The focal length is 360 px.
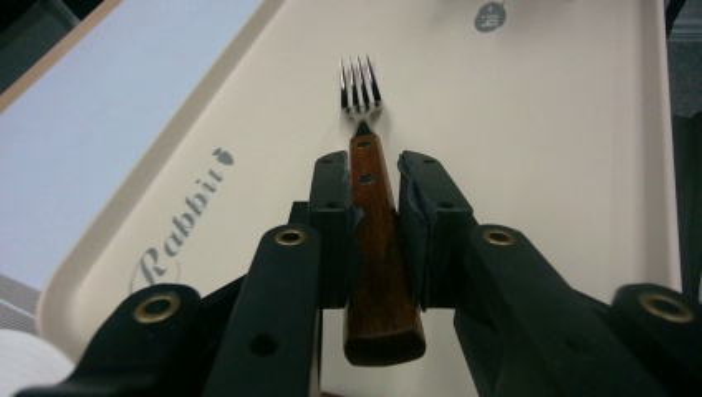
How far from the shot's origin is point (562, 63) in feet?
0.639

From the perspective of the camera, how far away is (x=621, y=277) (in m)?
0.132

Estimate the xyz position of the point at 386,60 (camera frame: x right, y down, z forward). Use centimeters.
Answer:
(2.3, -9.1, 23.4)

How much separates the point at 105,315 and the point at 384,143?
168 mm

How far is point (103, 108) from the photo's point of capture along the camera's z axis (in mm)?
298

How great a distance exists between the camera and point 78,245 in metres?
0.197

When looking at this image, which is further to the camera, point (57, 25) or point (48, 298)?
point (57, 25)

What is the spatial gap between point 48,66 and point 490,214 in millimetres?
463

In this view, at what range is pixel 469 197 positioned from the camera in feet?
0.541

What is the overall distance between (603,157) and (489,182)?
0.050 metres

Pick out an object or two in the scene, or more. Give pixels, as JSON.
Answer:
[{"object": "fork", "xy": [361, 131]}]

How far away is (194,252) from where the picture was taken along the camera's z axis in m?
0.187

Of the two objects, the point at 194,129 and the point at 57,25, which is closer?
the point at 194,129

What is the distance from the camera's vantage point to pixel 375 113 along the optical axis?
21.0 centimetres

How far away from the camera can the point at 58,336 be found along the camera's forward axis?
17.2 centimetres

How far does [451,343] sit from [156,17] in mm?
417

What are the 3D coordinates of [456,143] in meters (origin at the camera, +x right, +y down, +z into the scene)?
(0.054, -0.029, 0.184)

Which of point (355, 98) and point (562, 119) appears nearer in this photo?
point (562, 119)
